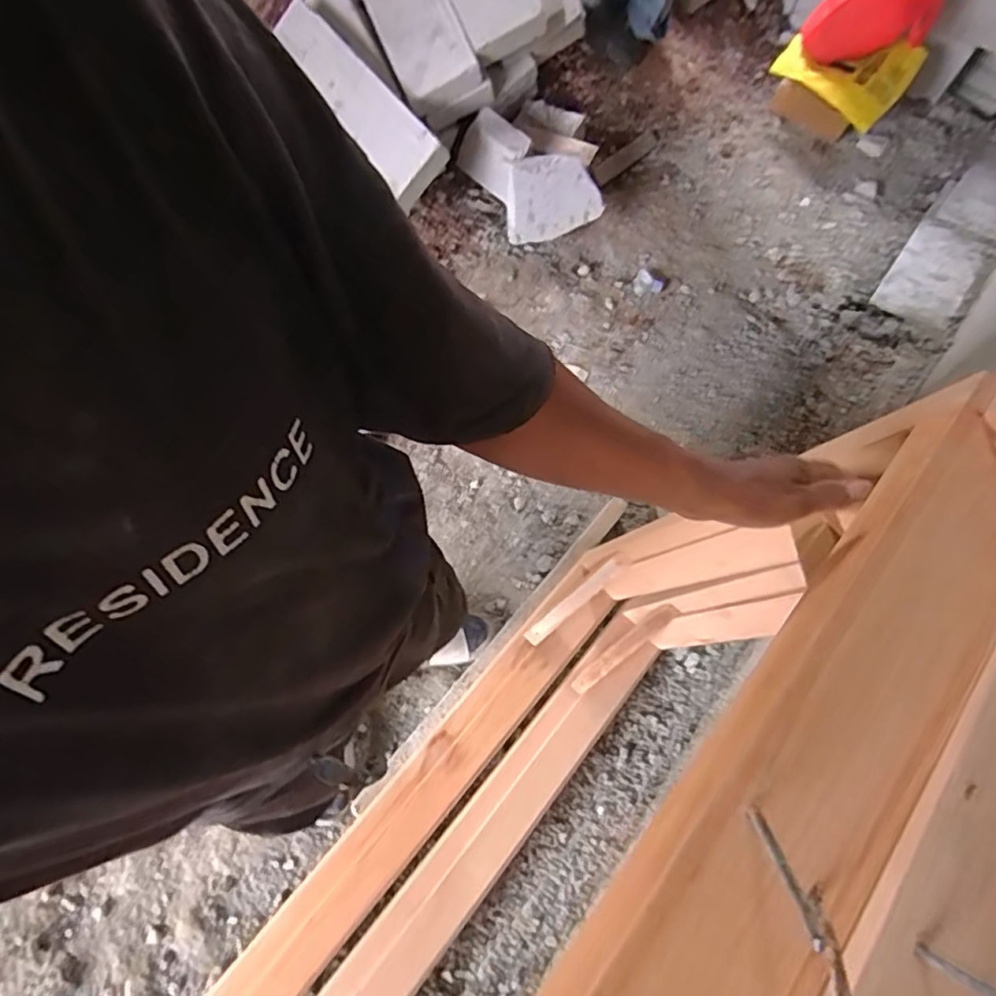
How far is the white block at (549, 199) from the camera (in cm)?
165.0
